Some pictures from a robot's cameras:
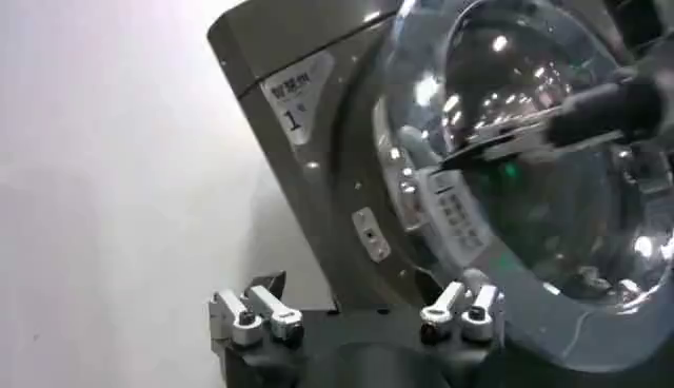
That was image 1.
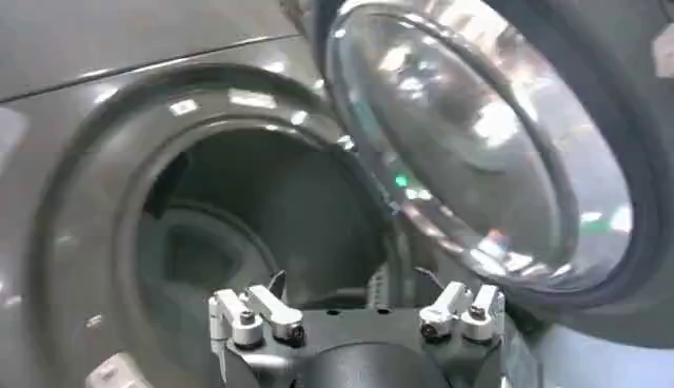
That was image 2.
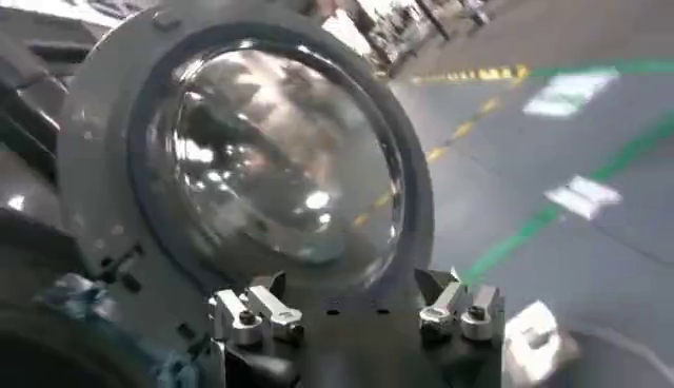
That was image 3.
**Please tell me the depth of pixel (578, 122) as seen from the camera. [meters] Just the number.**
1.03

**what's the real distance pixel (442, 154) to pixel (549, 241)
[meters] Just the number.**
1.02

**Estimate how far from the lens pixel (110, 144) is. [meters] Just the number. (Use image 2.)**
0.39

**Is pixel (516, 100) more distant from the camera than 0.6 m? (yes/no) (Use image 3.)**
yes

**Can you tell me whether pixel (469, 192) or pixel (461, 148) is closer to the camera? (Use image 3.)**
pixel (469, 192)

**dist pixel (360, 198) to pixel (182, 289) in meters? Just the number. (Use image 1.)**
1.03

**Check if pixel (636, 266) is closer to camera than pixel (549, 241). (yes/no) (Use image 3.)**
yes

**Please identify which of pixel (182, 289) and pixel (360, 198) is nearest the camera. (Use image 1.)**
pixel (360, 198)

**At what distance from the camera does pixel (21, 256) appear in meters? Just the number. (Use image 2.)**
0.32

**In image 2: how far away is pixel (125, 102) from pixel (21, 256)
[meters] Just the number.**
0.20

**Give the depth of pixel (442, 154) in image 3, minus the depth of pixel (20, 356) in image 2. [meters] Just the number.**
1.44

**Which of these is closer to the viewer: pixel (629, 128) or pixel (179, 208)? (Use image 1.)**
pixel (629, 128)

